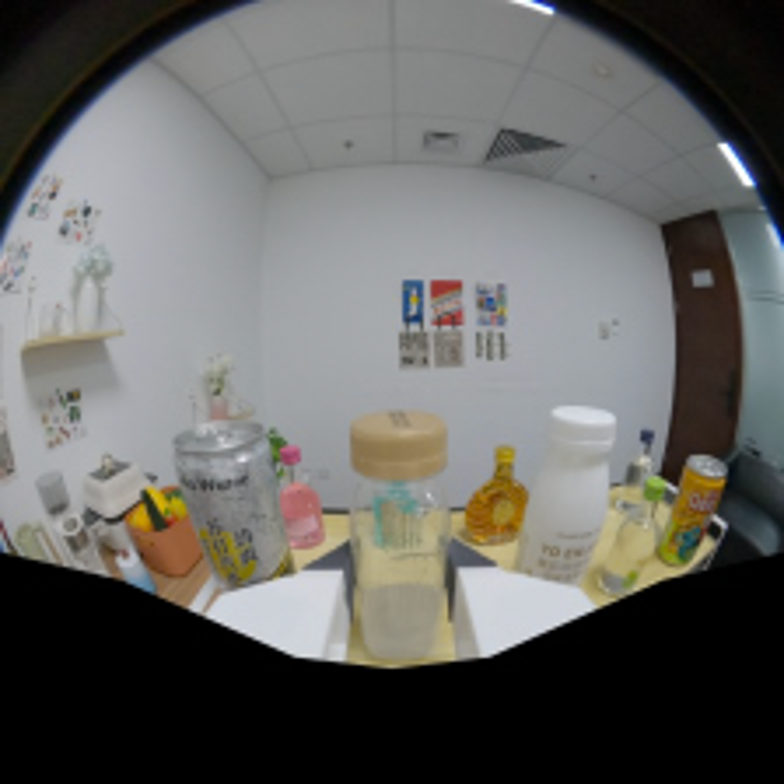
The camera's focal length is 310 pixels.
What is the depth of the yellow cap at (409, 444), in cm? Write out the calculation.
Actual size ≈ 2.9 cm
Endpoints: (351, 444), (446, 444)
Apparent size = 446 - 351 = 95 px
Depth = focal length × actual size / apparent size = 310 × 2.9 / 95 = 9.5 cm
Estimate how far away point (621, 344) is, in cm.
191.0
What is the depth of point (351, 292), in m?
1.89
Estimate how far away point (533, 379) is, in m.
1.97
